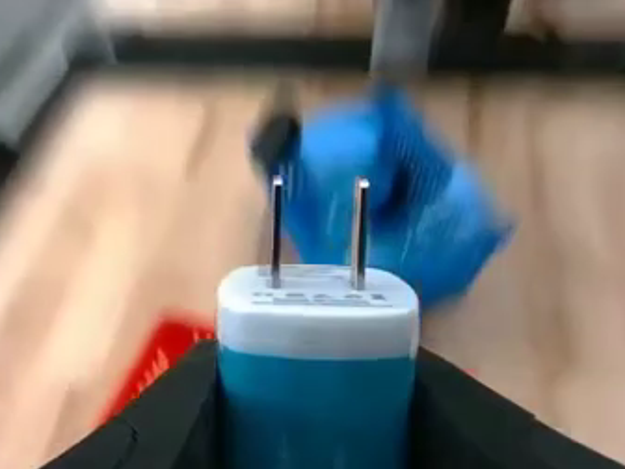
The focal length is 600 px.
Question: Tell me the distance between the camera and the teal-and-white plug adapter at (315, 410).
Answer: 81 mm

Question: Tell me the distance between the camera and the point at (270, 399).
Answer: 81 mm

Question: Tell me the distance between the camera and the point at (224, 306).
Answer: 86 mm

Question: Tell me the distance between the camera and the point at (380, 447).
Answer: 84 mm

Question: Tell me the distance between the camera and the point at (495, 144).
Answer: 539 mm

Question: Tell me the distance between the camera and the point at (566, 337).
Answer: 390 mm

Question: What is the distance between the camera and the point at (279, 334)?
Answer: 81 mm

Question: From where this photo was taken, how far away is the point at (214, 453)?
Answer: 86 mm

